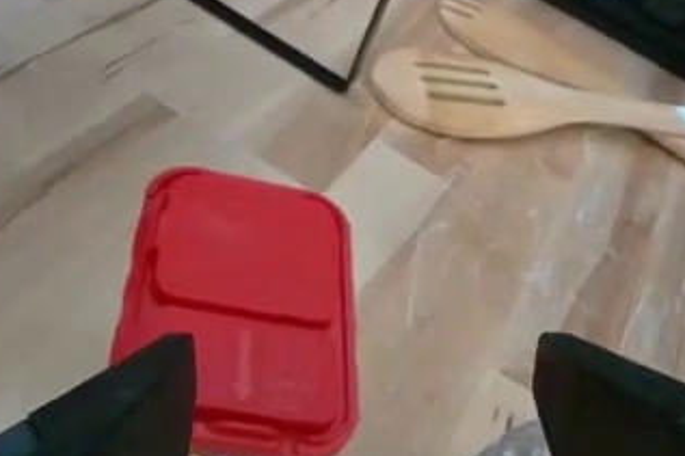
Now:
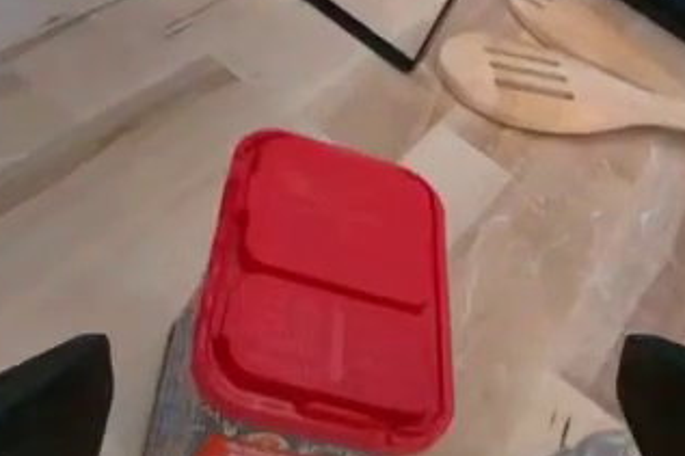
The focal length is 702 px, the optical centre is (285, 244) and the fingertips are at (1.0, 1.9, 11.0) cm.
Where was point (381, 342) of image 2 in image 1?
[288, 359]
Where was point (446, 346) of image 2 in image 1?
[351, 357]
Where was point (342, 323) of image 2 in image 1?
[249, 344]
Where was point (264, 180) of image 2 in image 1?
[173, 217]
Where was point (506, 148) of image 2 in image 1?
[442, 157]
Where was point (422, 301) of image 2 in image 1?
[328, 317]
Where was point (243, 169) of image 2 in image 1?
[153, 208]
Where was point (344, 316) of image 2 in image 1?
[251, 338]
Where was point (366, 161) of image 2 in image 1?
[273, 189]
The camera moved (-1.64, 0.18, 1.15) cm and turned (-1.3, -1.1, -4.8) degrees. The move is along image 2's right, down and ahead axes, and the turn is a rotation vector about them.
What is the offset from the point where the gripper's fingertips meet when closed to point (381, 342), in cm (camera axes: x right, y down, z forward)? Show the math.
Same point in image 1: (288, 359)
Lens distortion: small
Without the rotation = (288, 359) rotated by (1.3, 1.1, 4.8) degrees = (292, 343)
Shift in x = 292 - 381 = -89 px
Pixels from centre = 292 - 285 = 7 px
Depth = (focal length × move right - pixels from centre × move ahead) / shift = (702 × (-1.64) - 7 × 1.15) / (-89) = (-1151.28 - 8.05) / (-89) = -1159.33 / (-89) = 13.0 cm
Right of the camera = (x - centre x) × depth / focal length = (381 - 285) × 13.0 / 702 = 1.8 cm
Down from the camera = (y - centre y) × depth / focal length = (342 - 244) × 13.0 / 702 = 1.8 cm
From the fingertips = (right, down, depth) - fingertips = (1.8, 1.8, 13.0) - (1.0, 1.9, 11.0) = (0.8, -0.1, 2.0) cm
Would the fingertips close on that exact spot? no
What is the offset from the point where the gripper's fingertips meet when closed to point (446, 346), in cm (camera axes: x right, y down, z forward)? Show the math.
Same point in image 1: (351, 357)
Lens distortion: small
Without the rotation = (351, 357) rotated by (1.3, 1.1, 4.8) degrees = (355, 347)
Shift in x = 355 - 446 = -91 px
Pixels from centre = 355 - 285 = 70 px
Depth = (focal length × move right - pixels from centre × move ahead) / shift = (702 × (-1.64) - 70 × 1.15) / (-91) = (-1151.28 - 80.5) / (-91) = -1231.78 / (-91) = 13.5 cm
Right of the camera = (x - centre x) × depth / focal length = (446 - 285) × 13.5 / 702 = 3.1 cm
Down from the camera = (y - centre y) × depth / focal length = (346 - 244) × 13.5 / 702 = 2.0 cm
From the fingertips = (right, down, depth) - fingertips = (3.1, 2.0, 13.5) - (1.0, 1.9, 11.0) = (2.1, 0.1, 2.5) cm
Would the fingertips close on that exact spot? no
